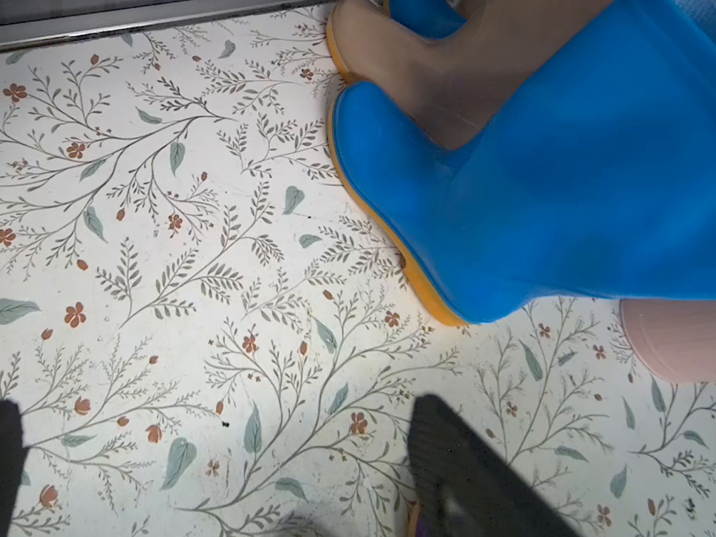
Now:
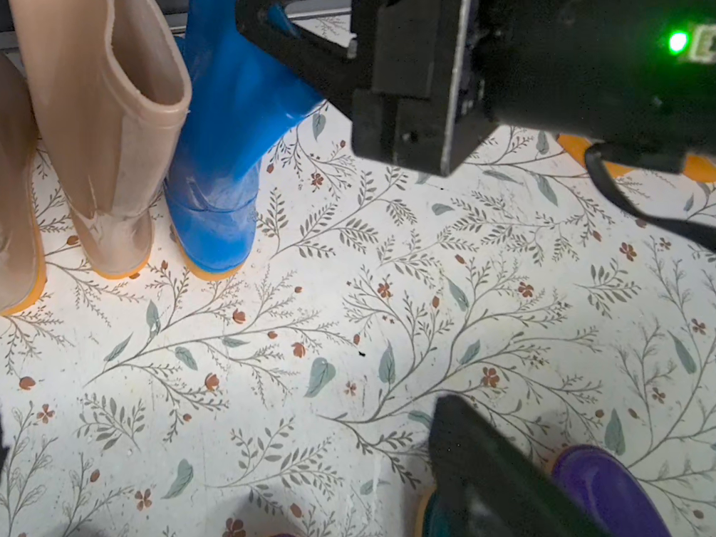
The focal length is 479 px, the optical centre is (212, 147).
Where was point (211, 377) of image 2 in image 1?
[48, 489]
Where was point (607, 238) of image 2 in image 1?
hidden
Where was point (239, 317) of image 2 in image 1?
[83, 406]
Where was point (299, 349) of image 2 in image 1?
[155, 432]
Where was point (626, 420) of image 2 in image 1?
hidden
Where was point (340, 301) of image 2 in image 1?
[202, 365]
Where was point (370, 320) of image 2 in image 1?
[234, 381]
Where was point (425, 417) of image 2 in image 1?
[293, 483]
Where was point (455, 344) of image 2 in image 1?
[323, 392]
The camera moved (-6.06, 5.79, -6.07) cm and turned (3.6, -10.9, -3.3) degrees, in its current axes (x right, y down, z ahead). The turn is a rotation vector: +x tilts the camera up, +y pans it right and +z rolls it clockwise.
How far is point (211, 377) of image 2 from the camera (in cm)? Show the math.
In image 1: (48, 489)
Lens distortion: small, but non-square pixels can throw off triangulation
Estimated depth ≈ 38.4 cm
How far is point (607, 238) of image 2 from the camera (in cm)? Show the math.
In image 1: hidden, so can't triangulate
Estimated depth ≈ 48.1 cm
